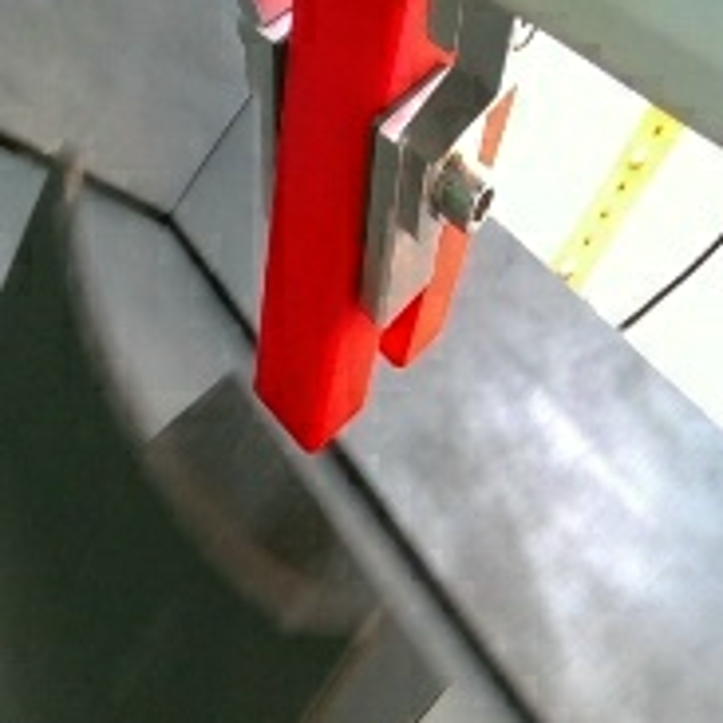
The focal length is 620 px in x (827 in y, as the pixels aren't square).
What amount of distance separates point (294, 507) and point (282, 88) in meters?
0.127

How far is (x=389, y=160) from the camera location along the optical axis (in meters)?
0.114

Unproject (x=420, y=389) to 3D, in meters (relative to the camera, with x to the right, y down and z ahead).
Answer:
(0.036, 0.013, 0.387)

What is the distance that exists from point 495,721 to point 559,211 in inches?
13.95

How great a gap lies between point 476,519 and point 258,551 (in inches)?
6.55

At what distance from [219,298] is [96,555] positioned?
1.002 ft

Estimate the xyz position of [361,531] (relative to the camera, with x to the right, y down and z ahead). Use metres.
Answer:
(0.000, 0.067, 0.329)

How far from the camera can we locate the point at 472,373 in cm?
39.8

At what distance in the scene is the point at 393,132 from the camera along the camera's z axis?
11.2 cm

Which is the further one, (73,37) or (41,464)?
(73,37)

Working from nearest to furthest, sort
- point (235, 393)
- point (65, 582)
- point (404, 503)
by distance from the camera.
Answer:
point (65, 582), point (235, 393), point (404, 503)

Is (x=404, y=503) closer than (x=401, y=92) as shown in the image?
No

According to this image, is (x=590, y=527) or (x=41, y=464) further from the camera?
(x=590, y=527)

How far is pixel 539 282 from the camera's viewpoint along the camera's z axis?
44.4 centimetres

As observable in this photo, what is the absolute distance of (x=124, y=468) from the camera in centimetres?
12.8

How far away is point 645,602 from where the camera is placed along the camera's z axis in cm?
33.1

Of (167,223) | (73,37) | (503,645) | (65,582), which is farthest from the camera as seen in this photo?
(167,223)

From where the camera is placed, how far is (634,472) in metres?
0.372

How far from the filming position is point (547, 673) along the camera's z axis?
308 millimetres

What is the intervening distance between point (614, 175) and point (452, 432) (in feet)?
0.783

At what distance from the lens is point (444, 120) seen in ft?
0.367

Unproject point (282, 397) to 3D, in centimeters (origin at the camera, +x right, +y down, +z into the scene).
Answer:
(-2.1, 0.7, 16.0)

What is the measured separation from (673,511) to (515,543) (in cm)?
9.4
